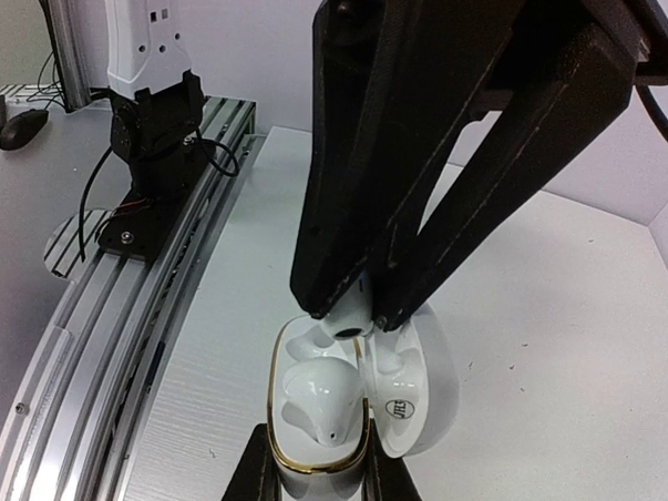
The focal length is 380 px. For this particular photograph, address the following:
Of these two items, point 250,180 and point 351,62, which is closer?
point 351,62

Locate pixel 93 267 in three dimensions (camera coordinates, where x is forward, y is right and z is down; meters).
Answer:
(0.334, -0.243, 0.018)

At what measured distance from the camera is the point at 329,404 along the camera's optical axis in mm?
74

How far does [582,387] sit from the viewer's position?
1.105ft

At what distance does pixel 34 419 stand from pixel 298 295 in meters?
0.315

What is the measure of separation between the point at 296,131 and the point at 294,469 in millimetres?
524

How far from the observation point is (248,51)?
46.6cm

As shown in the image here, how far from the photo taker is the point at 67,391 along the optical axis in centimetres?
25.5

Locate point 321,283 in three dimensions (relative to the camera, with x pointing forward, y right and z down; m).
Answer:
(0.074, -0.002, 0.006)

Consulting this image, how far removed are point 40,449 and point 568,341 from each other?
53.4 cm

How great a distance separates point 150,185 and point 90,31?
0.331 m

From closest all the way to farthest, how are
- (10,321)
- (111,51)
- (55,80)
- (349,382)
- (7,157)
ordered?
(349,382) → (111,51) → (10,321) → (7,157) → (55,80)

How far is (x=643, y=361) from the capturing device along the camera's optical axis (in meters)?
0.366

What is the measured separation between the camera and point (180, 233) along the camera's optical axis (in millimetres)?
380

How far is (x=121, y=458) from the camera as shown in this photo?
0.787ft

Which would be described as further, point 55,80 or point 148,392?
point 55,80

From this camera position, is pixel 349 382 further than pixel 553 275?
No

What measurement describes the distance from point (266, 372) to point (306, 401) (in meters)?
0.251

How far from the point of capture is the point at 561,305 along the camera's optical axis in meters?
0.405

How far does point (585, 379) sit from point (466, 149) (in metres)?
0.357

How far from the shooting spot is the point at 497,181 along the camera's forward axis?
0.066m

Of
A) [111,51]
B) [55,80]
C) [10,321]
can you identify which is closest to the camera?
[111,51]

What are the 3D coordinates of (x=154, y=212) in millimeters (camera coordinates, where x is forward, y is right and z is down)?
(375, -191, -41)
